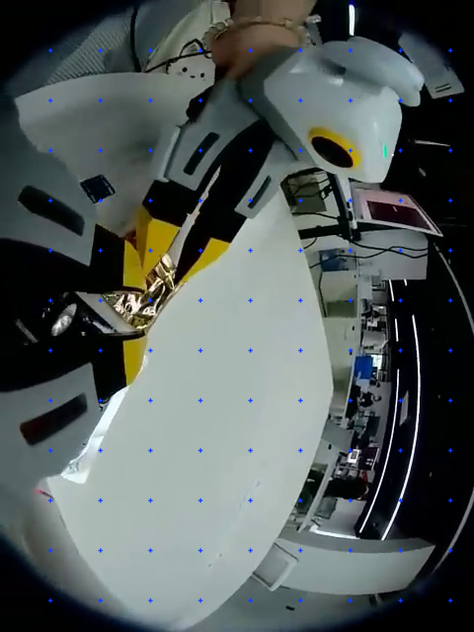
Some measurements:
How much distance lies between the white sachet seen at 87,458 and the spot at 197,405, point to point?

0.118 metres.

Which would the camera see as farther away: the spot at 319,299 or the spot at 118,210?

The spot at 319,299.

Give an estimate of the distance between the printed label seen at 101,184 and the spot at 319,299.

3.638 metres.

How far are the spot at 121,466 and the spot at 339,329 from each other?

2.854 metres.

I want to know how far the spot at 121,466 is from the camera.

0.113 metres.

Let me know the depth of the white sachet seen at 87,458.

0.091 metres.

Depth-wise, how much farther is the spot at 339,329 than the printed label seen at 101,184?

2.451 metres.

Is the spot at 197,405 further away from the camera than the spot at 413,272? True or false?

False.

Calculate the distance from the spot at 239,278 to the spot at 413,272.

4.830 metres.

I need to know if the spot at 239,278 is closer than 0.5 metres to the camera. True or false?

True.

